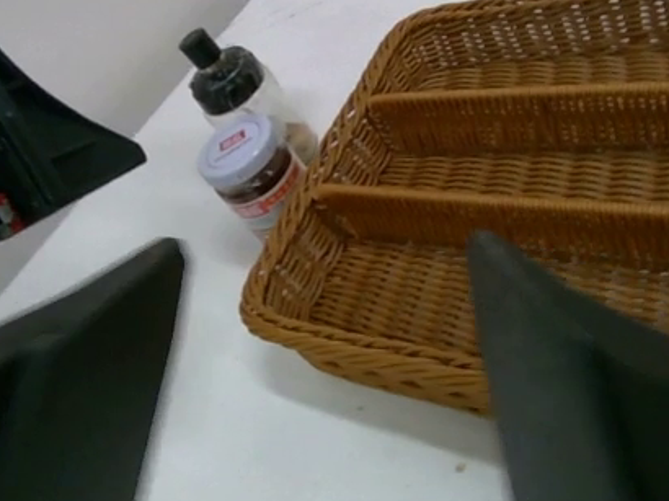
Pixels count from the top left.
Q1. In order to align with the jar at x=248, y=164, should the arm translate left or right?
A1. Going by the photo, left.

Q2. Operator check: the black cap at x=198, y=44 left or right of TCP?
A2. Left, no doubt.

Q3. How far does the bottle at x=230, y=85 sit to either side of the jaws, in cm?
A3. My estimate is 8.2 cm left.

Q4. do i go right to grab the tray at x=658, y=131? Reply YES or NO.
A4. YES

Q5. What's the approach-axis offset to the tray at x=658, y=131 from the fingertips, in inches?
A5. About 6.7 in, forward only.

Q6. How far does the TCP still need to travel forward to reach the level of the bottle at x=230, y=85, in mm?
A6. 285 mm along the approach axis.

